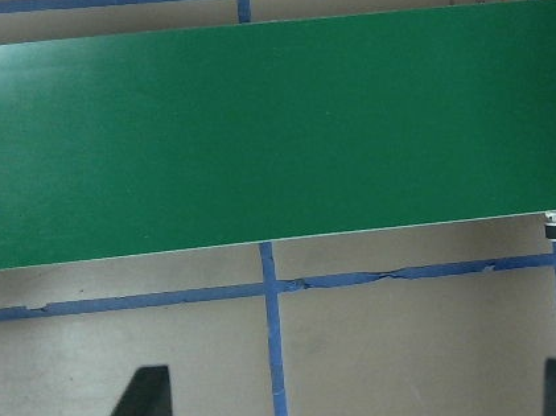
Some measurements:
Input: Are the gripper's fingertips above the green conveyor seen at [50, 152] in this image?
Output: no
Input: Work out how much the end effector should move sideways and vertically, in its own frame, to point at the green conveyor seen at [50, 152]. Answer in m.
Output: 0.185 metres to the left, 0.030 metres up
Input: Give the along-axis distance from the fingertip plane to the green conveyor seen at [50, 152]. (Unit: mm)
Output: 255 millimetres
